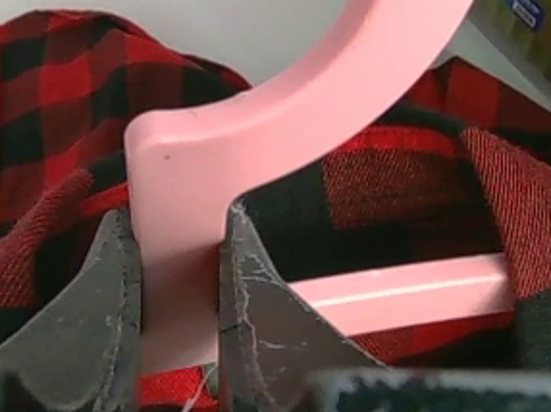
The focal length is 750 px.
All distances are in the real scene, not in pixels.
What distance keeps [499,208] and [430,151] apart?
0.02 meters

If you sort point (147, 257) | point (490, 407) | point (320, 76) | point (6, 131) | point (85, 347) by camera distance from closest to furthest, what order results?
point (490, 407)
point (85, 347)
point (320, 76)
point (147, 257)
point (6, 131)

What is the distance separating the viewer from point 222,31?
0.56 m

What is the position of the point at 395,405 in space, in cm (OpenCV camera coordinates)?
(0.5, 0.9, 3.5)

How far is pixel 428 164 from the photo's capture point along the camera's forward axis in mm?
191

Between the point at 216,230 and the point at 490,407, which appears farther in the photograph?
the point at 216,230

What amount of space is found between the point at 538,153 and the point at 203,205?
42.5 cm

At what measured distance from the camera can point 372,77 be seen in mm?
113

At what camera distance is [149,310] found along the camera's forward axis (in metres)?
0.14

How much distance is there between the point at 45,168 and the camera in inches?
19.42

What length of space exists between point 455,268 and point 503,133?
0.36 metres

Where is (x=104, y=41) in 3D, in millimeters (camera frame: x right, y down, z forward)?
(-121, -117, 517)

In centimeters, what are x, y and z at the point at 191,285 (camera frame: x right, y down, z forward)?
(-1.6, 1.5, 13.9)

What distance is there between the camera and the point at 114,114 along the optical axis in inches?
19.27

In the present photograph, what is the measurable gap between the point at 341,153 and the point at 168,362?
7.3 centimetres

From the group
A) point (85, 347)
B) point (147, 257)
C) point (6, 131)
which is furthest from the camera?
point (6, 131)

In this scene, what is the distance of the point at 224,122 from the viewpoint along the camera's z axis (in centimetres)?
11.7

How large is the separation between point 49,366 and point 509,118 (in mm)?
475

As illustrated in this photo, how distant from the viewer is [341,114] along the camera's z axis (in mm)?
117

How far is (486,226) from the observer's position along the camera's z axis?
0.624 feet

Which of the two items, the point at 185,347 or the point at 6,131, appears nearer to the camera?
the point at 185,347

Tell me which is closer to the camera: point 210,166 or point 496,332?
point 210,166
